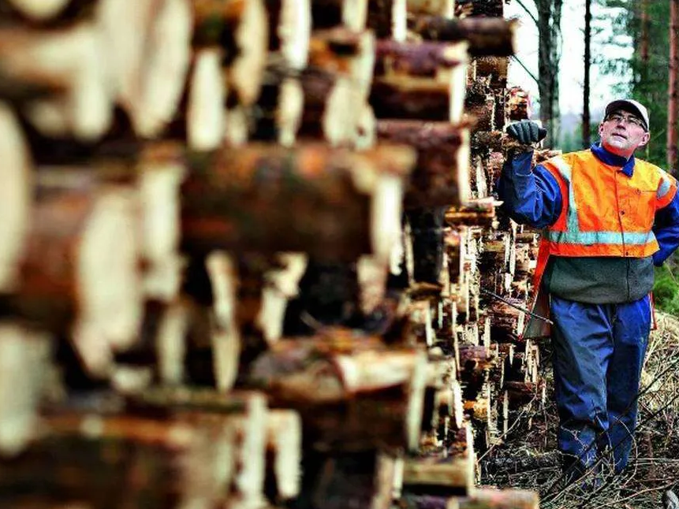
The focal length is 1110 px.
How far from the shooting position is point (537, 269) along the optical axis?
5520 millimetres

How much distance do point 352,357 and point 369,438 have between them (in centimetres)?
15

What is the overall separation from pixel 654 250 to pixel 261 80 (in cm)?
410

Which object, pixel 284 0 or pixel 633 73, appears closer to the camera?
pixel 284 0

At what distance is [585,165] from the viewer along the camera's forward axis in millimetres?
5344

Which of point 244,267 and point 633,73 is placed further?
point 633,73

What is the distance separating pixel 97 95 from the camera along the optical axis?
4.14 ft

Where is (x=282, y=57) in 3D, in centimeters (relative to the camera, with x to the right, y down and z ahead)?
(-10, -34, 188)

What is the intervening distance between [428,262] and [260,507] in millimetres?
1130

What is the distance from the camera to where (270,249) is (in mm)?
1397

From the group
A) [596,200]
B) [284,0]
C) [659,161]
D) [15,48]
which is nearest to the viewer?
[15,48]

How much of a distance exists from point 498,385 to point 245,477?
14.9ft

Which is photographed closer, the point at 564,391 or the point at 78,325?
the point at 78,325

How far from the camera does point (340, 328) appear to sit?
2167 mm

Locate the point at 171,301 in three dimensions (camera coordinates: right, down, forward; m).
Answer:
(-0.24, 0.07, 1.61)

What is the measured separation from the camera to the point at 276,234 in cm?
138

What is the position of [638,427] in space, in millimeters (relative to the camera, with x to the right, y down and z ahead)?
(1353, 783, 5063)

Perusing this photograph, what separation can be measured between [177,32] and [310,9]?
1.95 feet

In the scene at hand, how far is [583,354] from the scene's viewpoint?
17.4 ft

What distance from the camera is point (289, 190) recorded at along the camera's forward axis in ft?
4.48

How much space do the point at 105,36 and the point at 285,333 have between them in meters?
0.95

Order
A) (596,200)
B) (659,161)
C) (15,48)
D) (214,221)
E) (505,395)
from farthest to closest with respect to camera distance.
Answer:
(659,161)
(505,395)
(596,200)
(214,221)
(15,48)

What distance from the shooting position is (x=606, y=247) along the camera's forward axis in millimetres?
5324
